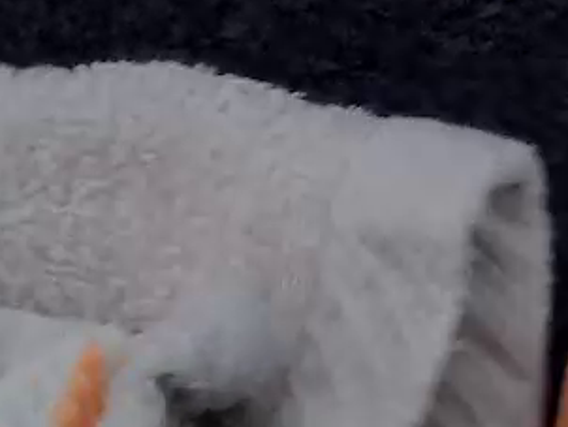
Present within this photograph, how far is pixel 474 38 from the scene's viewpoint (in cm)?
13.2

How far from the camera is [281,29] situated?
139 millimetres

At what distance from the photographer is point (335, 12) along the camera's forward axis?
138 millimetres

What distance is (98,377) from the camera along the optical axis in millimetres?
110

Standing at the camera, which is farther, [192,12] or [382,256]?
[192,12]

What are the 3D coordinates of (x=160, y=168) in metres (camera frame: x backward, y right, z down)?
(-0.118, -0.014, -0.005)

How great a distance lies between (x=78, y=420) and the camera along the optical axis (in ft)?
0.344

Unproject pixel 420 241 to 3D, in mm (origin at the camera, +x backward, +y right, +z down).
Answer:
(-103, 13, 3)

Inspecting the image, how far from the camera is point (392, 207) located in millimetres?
105

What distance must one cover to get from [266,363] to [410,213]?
0.071 ft

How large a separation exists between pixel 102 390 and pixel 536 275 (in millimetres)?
49

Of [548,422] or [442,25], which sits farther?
[442,25]

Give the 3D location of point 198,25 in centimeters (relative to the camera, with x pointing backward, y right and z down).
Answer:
(-14.2, -1.2, -2.6)

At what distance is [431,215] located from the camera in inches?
4.06

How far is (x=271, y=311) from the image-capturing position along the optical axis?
10.9 centimetres

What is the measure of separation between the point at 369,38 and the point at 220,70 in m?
0.021

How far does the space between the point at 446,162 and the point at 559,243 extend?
2.4 centimetres

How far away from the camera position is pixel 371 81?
0.133 m
